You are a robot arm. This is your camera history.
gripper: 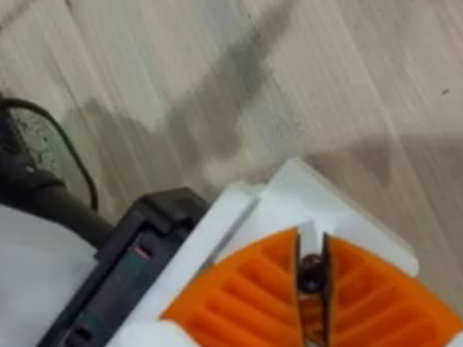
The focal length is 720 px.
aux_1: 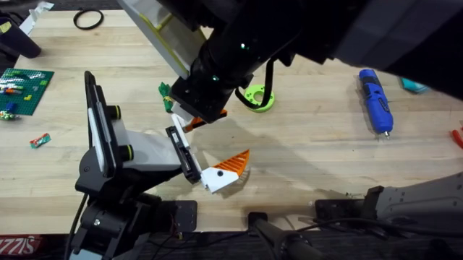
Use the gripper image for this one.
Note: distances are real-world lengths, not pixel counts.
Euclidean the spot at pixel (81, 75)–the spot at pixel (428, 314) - 0.345 metres
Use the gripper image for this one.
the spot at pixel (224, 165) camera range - 0.410 metres
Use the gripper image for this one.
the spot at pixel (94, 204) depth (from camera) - 0.431 metres
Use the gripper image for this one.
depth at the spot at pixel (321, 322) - 0.136 metres
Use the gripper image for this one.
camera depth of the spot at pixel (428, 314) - 0.114 metres
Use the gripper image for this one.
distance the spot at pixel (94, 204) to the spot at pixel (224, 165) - 0.082 metres
